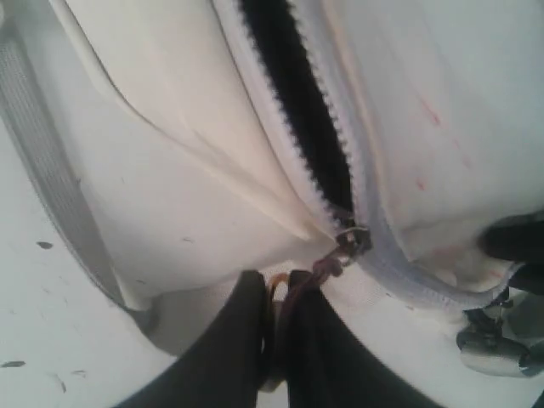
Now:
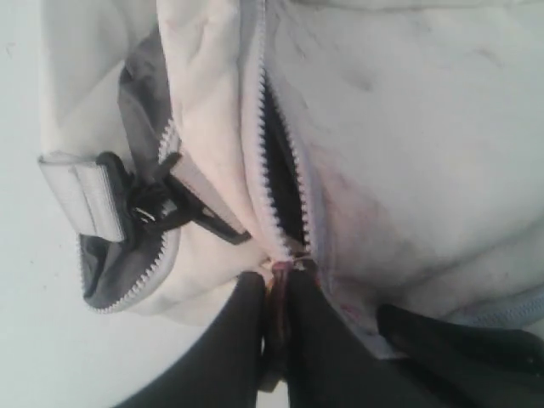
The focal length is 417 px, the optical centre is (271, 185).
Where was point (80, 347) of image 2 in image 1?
out of view
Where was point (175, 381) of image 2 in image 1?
on the gripper
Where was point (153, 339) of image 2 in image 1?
out of view
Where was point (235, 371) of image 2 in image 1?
on the gripper
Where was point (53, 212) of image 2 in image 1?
out of view
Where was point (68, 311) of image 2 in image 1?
out of view
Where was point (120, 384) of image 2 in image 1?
out of view
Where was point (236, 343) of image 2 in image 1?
on the gripper
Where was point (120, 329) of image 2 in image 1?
out of view
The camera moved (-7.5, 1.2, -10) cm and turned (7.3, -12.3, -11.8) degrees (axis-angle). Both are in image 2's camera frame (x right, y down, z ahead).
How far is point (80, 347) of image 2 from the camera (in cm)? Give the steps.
In image 1: out of view, so can't triangulate
Depth ~ 26.7 cm
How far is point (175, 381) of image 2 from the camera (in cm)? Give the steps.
In image 1: it moves with the camera, so can't triangulate
Depth ~ 6.6 cm
